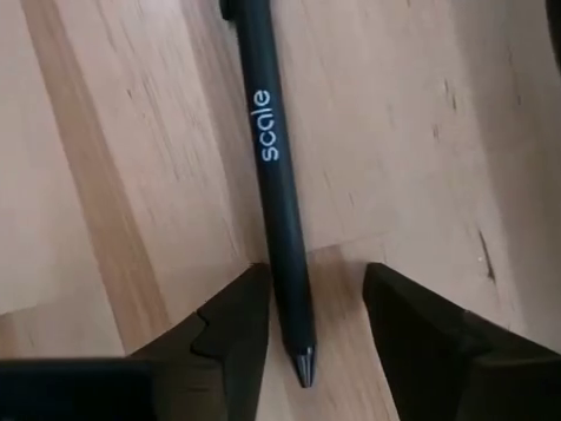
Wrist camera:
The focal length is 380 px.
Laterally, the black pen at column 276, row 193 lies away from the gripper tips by 1.3 centimeters to the left.
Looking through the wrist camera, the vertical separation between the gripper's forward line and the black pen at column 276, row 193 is 2.9 centimeters up.
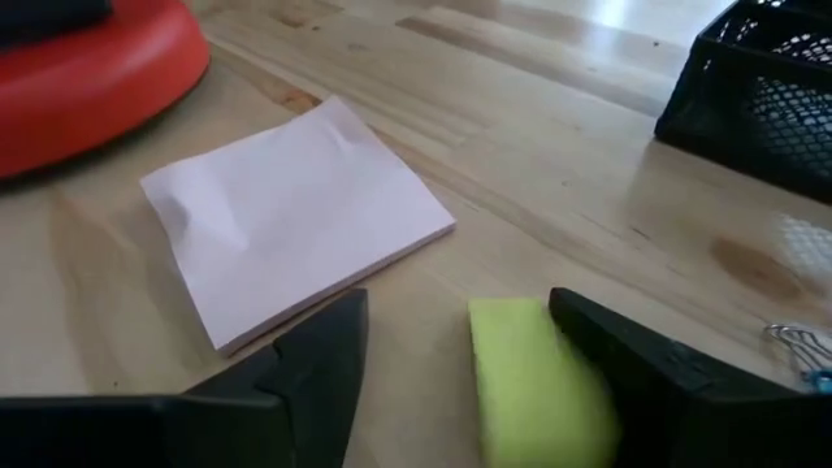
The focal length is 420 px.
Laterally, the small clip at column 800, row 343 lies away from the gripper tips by 8.0 centimeters to the right.
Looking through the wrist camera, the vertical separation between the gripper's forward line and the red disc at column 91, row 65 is 6.0 centimeters up.
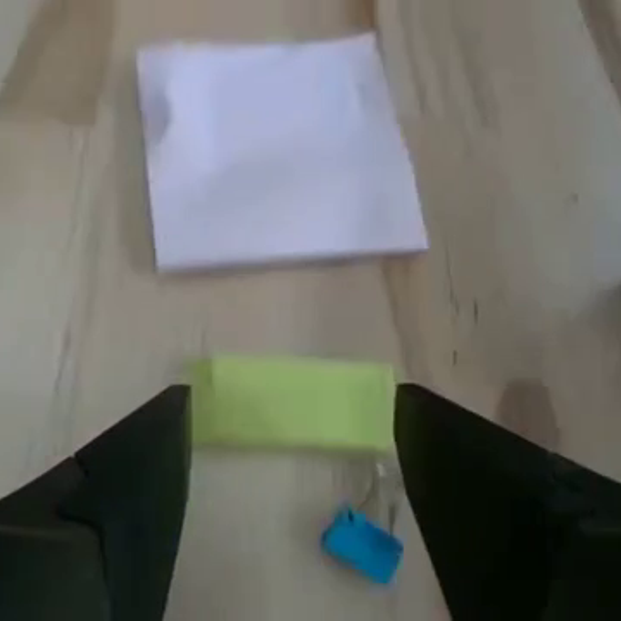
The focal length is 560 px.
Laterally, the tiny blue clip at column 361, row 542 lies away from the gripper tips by 1.3 centimeters to the right.
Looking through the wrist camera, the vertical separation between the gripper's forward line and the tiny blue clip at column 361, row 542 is 3.1 centimeters down.
